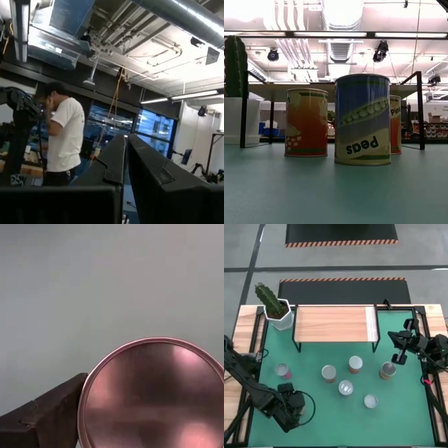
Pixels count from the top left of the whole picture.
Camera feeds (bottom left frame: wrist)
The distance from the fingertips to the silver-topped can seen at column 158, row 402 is 1.9 cm.
